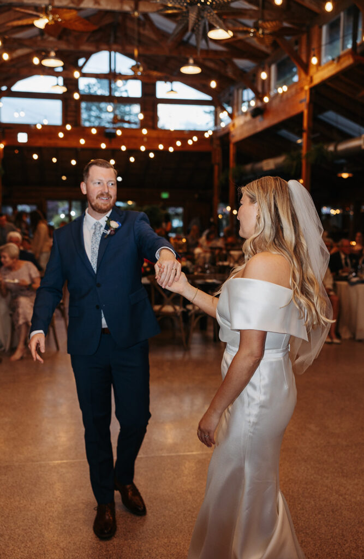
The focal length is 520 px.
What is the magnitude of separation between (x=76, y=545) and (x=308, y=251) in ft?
5.61

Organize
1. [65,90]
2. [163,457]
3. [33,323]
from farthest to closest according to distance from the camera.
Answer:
[65,90] → [163,457] → [33,323]

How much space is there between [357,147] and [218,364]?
25.2ft

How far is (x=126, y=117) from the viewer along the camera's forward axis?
18266mm

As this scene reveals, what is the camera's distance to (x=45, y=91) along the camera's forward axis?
1773cm

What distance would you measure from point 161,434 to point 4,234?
6111 millimetres

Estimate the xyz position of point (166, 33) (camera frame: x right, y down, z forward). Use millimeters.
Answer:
(-492, -7666, 16297)

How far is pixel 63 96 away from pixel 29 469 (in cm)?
1651

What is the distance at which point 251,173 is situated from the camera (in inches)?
671

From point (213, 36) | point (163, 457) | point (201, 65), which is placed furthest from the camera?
point (201, 65)

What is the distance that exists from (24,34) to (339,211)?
1190 cm

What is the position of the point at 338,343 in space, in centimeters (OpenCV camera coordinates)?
(210, 86, 706)

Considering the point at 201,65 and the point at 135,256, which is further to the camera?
the point at 201,65

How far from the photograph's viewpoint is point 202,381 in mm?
5129

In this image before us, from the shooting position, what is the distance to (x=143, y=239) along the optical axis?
2.44 meters

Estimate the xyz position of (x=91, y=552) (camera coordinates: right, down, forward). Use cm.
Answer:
(-41, 123, 237)

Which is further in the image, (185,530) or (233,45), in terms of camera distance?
(233,45)

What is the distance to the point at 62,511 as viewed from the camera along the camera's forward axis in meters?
2.72

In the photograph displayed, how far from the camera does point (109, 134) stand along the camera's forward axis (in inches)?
648

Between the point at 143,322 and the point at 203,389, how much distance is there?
8.27 ft

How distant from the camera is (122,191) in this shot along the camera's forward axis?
21.0 m

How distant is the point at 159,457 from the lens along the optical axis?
11.1 feet
